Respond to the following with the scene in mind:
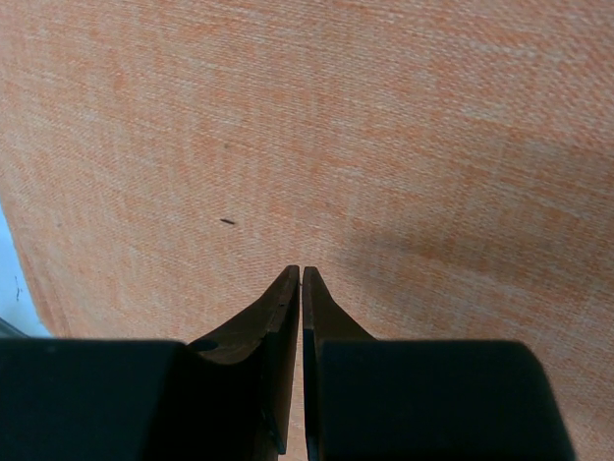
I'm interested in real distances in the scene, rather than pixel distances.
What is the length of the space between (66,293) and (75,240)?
0.241 ft

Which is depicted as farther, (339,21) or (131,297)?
(131,297)

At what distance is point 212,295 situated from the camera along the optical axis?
0.215 meters

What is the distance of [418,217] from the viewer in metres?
0.144

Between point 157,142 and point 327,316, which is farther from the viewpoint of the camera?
point 157,142

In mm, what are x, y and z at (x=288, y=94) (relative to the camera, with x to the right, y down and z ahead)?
(-7, -52, 147)

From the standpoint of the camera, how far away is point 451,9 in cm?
10.7

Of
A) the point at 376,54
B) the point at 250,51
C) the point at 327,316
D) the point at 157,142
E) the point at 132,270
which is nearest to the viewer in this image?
the point at 327,316

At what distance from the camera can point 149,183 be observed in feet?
0.659

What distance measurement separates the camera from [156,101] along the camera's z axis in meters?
0.177

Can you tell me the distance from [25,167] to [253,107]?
0.190 metres

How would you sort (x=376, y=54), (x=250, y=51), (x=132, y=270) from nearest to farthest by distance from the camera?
(x=376, y=54) < (x=250, y=51) < (x=132, y=270)

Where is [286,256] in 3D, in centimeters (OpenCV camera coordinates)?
(-0.9, 1.2, 18.0)

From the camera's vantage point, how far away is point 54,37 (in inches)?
7.55

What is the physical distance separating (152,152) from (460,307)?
0.519 ft

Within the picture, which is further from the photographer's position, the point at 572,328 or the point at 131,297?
the point at 131,297

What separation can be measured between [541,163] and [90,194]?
0.759 feet

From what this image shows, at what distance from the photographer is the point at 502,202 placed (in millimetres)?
128

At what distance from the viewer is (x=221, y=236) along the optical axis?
7.63 inches

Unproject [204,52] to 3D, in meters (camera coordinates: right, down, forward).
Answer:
(-0.041, -0.072, 0.155)

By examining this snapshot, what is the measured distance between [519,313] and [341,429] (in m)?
0.137

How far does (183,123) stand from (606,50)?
0.155m

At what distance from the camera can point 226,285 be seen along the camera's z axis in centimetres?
20.7
